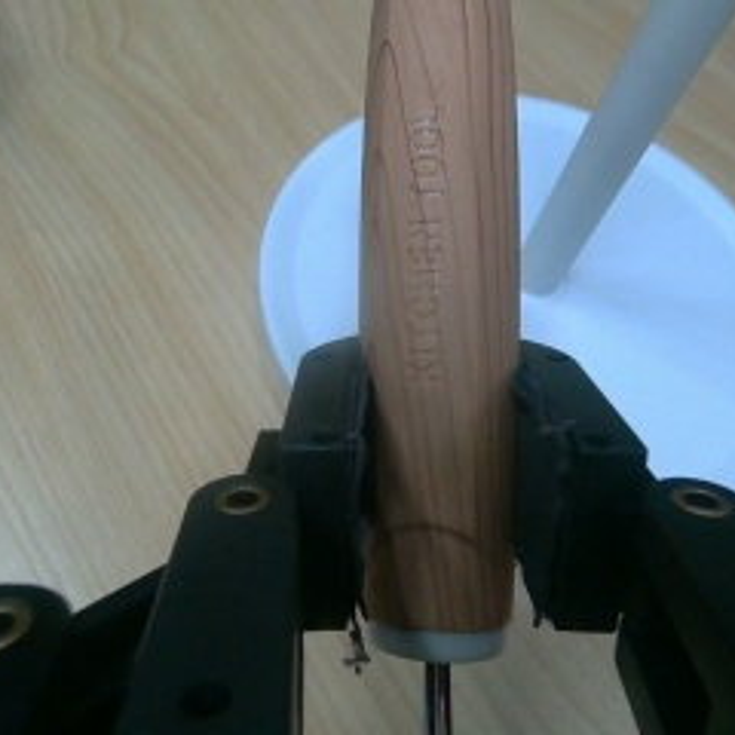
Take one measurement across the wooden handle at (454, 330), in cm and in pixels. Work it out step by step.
Real span ≈ 2.3 cm
Opposite edges: (362, 330), (519, 330)
Span in the image = 519 - 362 = 157 px
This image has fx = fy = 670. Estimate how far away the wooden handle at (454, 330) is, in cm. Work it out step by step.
Depth = focal length * real span / span in the image = 670 * 2.3 / 157 = 9.8 cm
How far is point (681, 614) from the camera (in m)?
0.062
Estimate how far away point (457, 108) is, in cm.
9.3
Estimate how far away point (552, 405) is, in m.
0.084
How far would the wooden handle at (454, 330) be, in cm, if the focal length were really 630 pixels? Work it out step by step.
Depth = focal length * real span / span in the image = 630 * 2.3 / 157 = 9.2 cm
